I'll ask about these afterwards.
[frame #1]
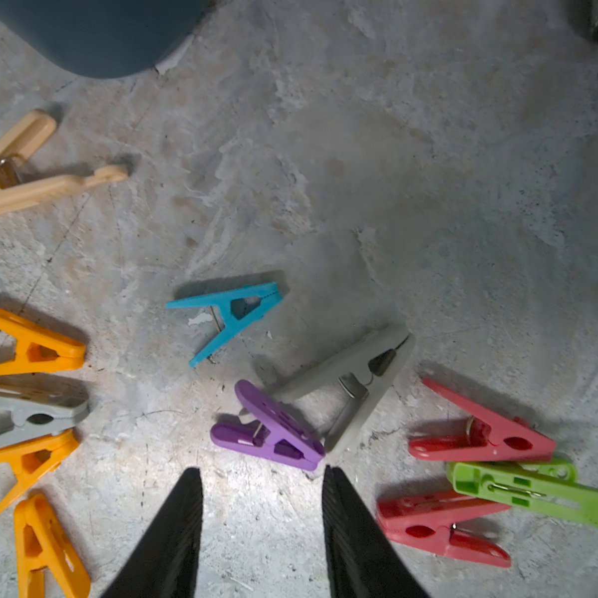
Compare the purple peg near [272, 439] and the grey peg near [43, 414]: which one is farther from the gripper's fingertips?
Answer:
The grey peg
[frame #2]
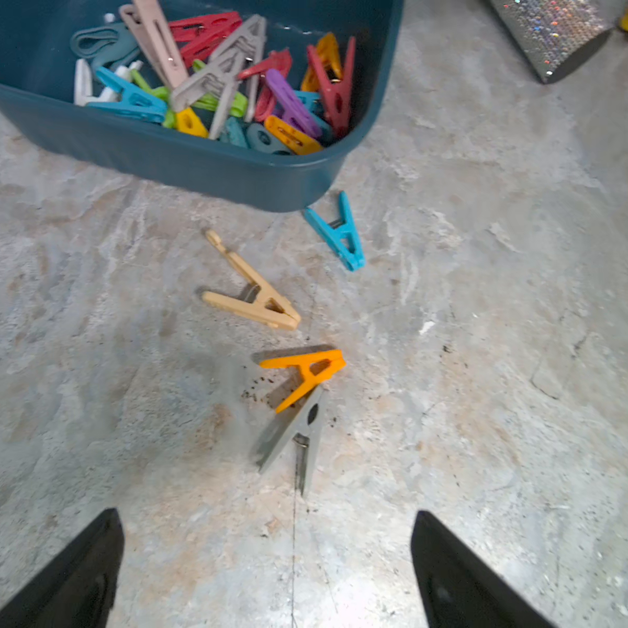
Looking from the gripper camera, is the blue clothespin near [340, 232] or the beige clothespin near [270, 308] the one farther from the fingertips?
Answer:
The blue clothespin
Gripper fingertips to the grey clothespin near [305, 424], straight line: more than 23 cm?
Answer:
No
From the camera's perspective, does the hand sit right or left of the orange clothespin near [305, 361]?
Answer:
Left
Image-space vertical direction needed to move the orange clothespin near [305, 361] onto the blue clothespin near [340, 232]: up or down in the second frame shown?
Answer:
Up
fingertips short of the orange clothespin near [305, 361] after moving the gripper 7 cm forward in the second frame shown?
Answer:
Yes
